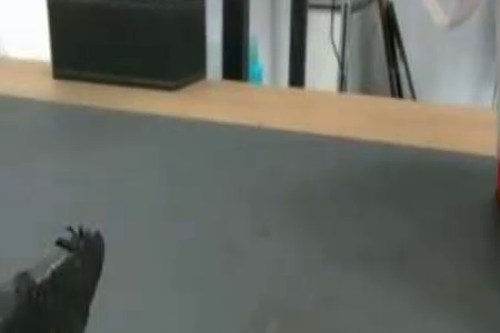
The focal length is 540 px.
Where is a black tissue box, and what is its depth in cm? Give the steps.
Pixel: (119, 39)
Opposite edges: (50, 35), (204, 43)
Size in pixels = √((204 − 50)² + (43 − 35)²) = 154 px
Actual size ≈ 22.8 cm
Distance from the camera = focal length × actual size ÷ size in pixels = 540 × 22.8 ÷ 154 = 79.9 cm
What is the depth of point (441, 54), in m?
2.894
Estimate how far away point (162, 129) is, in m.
0.597
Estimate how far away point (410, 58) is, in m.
2.936
